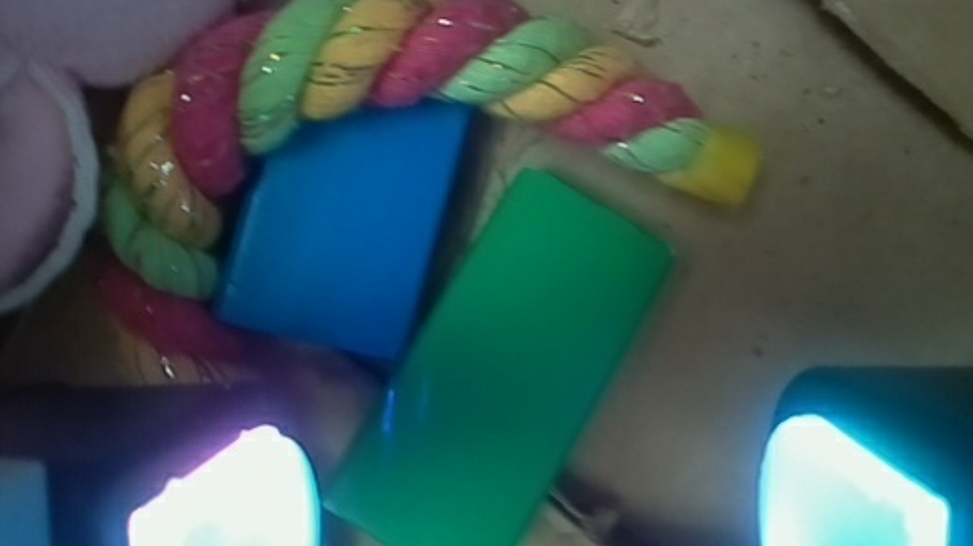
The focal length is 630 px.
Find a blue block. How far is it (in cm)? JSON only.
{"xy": [328, 263], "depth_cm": 10.5}
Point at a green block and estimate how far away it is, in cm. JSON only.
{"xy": [446, 474], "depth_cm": 10.2}
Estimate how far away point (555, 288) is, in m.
0.108
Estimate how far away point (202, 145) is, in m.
0.092
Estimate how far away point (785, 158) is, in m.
0.133
